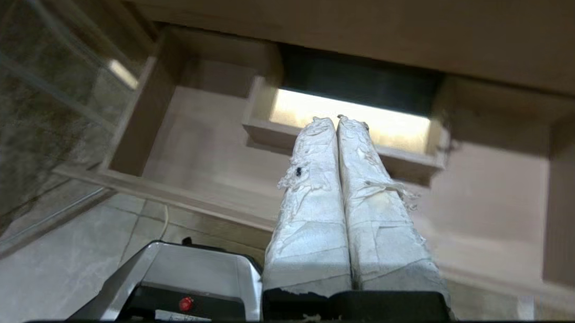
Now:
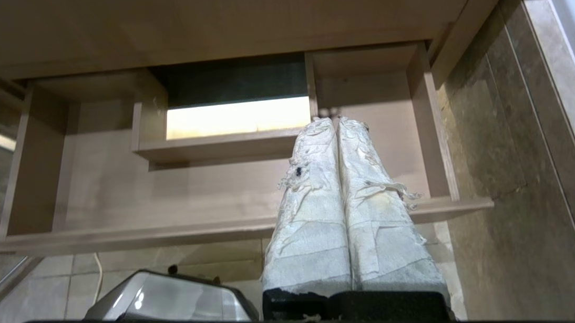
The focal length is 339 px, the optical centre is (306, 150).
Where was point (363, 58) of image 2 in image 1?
[512, 97]
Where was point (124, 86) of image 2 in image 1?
[248, 54]
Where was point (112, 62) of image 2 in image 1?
[251, 29]
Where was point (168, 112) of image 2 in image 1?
[279, 91]
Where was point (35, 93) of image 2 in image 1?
[167, 38]
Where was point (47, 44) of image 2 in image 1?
out of view
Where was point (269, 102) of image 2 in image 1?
[384, 112]
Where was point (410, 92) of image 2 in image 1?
[550, 150]
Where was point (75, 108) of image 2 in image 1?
[194, 61]
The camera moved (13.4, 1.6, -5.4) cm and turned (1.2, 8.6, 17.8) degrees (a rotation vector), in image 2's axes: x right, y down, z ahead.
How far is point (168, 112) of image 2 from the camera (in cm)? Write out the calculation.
Same point in image 1: (279, 91)
Lens distortion: small
With the camera's turn undone = (279, 91) rotated by (-1.2, -8.6, -17.8) degrees = (212, 116)
Disparity in x = 212 - 168 = 44 px
Pixels from centre = 212 - 306 = -94 px
Depth = (focal length × move right - pixels from centre × move ahead) / disparity = (339 × 13.4 - (-94) × (-5.4)) / 44 = (4542.6 - 507.6) / 44 = 4035 / 44 = 91.7 cm
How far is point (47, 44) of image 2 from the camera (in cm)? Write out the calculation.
Same point in image 1: out of view, so can't triangulate
Depth ≈ 63.5 cm
